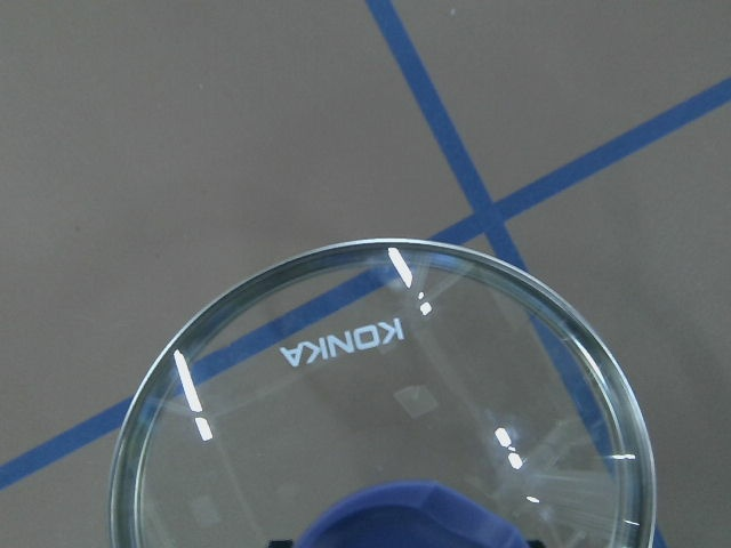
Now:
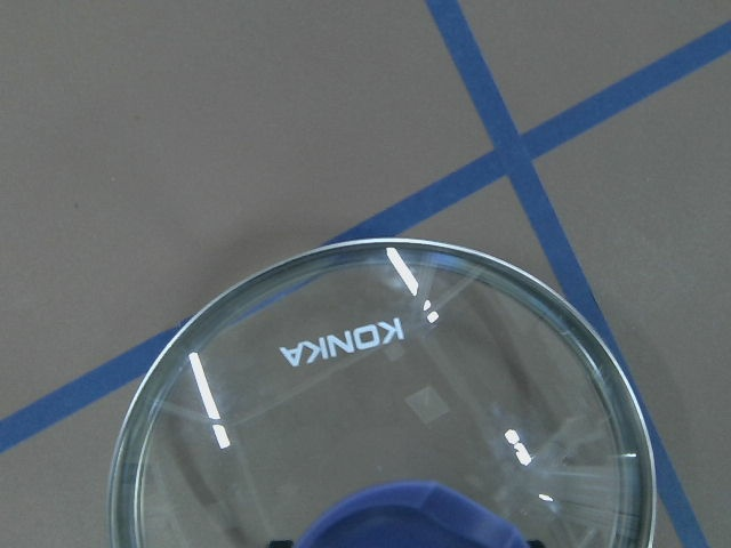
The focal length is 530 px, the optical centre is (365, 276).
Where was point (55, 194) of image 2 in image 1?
[138, 251]
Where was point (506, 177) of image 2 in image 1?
[483, 234]
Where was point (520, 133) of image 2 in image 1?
[494, 200]
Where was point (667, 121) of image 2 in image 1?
[614, 189]
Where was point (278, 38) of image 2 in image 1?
[305, 133]
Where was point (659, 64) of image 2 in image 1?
[606, 144]
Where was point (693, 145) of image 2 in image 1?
[637, 207]
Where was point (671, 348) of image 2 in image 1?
[625, 372]
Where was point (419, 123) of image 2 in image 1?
[414, 194]
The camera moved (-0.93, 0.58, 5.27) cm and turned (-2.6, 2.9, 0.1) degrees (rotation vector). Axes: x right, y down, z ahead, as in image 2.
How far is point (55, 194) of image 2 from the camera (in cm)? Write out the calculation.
In image 1: (138, 251)
Lens distortion: small
Corrected for the turn = (138, 251) rotated by (2.6, -2.9, -0.1) degrees = (105, 226)
Parallax in x = 105 - 55 = 50 px
Pixels from centre = 105 - 365 = -260 px
Depth = (focal length × move right - pixels from centre × move ahead) / parallax = (530 × (-0.93) - (-260) × 5.27) / 50 = (-492.9 - (-1370.2)) / 50 = 877.3 / 50 = 17.5 cm
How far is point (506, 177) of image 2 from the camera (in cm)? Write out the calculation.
In image 1: (483, 234)
Lens distortion: small
Corrected for the turn = (483, 234) rotated by (2.6, -2.9, -0.1) degrees = (456, 210)
Parallax in x = 456 - 506 = -50 px
Pixels from centre = 456 - 365 = 91 px
Depth = (focal length × move right - pixels from centre × move ahead) / parallax = (530 × (-0.93) - 91 × 5.27) / (-50) = (-492.9 - 479.57) / (-50) = -972.47 / (-50) = 19.4 cm
